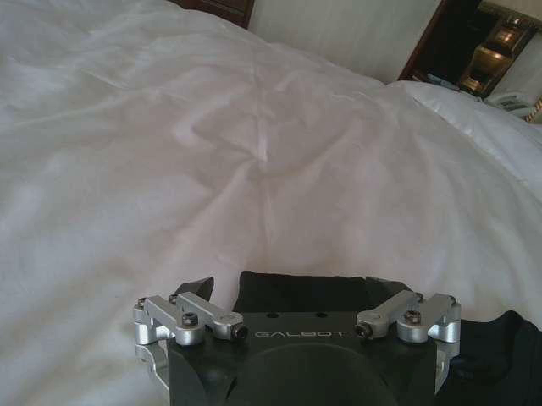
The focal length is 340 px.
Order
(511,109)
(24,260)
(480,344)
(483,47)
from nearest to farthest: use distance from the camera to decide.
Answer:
(24,260) → (480,344) → (511,109) → (483,47)

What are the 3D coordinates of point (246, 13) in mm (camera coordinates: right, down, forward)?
(-192, -1391, 2375)

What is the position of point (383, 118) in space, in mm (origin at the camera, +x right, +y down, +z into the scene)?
(261, -210, 789)

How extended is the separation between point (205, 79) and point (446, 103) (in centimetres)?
86.5

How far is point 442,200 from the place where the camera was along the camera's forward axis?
20.62 inches

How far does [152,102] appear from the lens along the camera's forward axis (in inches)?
18.12

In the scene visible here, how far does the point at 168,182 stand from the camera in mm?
331

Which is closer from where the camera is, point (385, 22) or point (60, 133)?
point (60, 133)

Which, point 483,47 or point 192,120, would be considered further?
point 483,47

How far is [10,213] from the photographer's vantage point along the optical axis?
0.779 feet

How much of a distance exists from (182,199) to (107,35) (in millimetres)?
485

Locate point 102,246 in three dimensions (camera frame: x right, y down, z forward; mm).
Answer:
(-127, 29, 249)

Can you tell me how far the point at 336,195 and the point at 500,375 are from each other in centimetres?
24.3

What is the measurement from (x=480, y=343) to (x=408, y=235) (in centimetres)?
14.4

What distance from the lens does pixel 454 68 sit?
9.686 ft

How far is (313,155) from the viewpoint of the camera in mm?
501

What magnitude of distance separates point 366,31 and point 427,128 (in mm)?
2571

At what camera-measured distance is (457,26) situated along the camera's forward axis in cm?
281.7

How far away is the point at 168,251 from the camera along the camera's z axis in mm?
267

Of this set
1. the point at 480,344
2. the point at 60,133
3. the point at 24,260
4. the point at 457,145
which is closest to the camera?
the point at 24,260

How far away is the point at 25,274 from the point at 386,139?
2.052 feet

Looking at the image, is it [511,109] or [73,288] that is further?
[511,109]

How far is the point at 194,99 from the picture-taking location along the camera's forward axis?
50.9 cm
